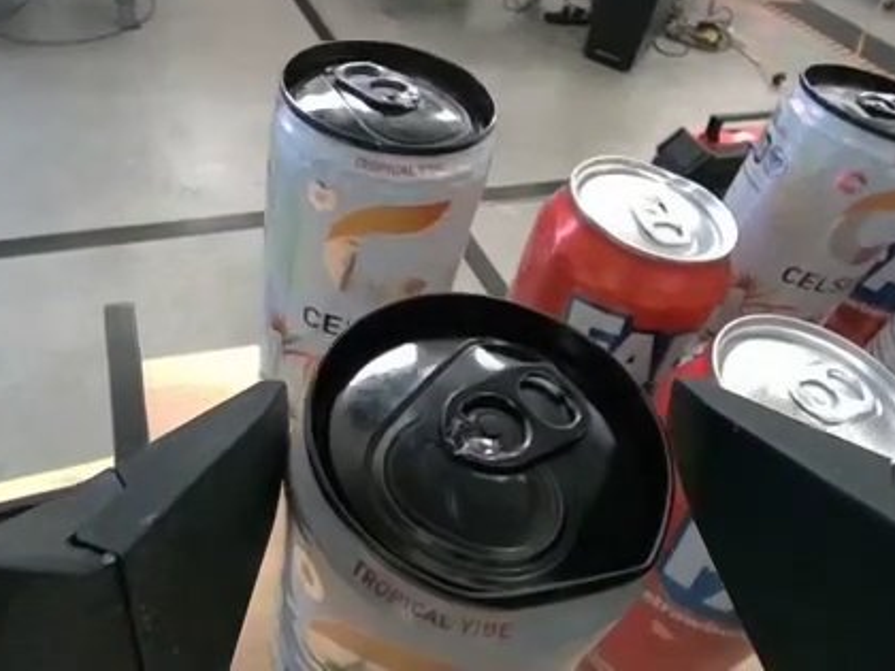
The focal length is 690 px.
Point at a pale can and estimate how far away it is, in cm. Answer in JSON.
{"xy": [371, 192], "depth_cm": 15.7}
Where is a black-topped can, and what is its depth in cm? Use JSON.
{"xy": [469, 469], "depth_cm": 8.5}
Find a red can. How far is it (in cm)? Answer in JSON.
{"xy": [631, 254], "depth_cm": 20.3}
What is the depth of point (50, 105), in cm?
218.6
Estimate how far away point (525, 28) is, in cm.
351.4
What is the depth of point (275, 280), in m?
0.187
